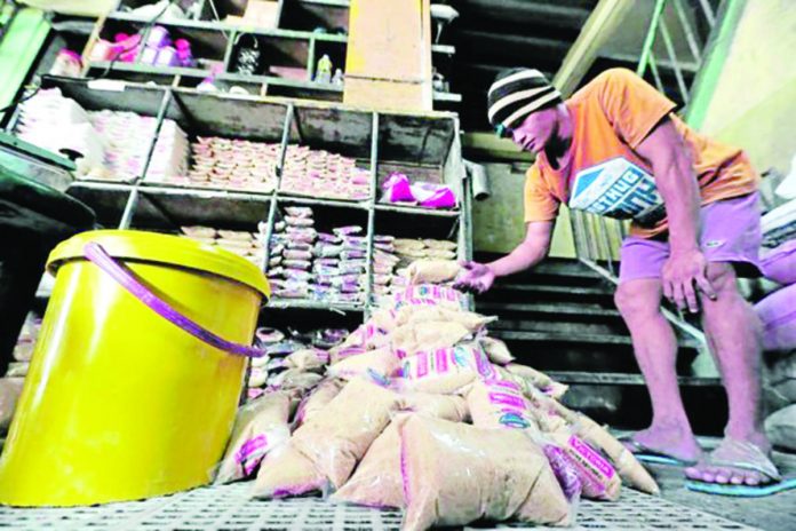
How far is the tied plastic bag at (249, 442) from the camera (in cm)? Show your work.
Edge pixels: (290, 392), (215, 484)
Physical size ≈ 28.0 cm
Size in pixels = √((290 − 215)² + (484 − 392)²) = 119 px
Focal length ≈ 380 px
Distance from the camera = focal length × physical size ÷ size in pixels = 380 × 28.0 ÷ 119 = 89.4 cm
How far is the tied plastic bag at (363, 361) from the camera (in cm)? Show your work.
Edge pixels: (326, 373), (399, 358)
Physical size ≈ 24.2 cm
Size in pixels = √((399 − 326)² + (373 − 358)²) = 75 px
Distance from the camera = focal length × physical size ÷ size in pixels = 380 × 24.2 ÷ 75 = 122.6 cm
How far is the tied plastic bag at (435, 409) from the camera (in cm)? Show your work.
Edge pixels: (404, 404), (468, 409)
Physical size ≈ 16.8 cm
Size in pixels = √((468 − 404)² + (409 − 404)²) = 64 px
Distance from the camera = focal length × physical size ÷ size in pixels = 380 × 16.8 ÷ 64 = 99.8 cm
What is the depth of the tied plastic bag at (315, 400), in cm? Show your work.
Edge pixels: (293, 426), (344, 380)
Physical size ≈ 20.0 cm
Size in pixels = √((344 − 293)² + (426 − 380)²) = 69 px
Distance from the camera = focal length × physical size ÷ size in pixels = 380 × 20.0 ÷ 69 = 110.1 cm
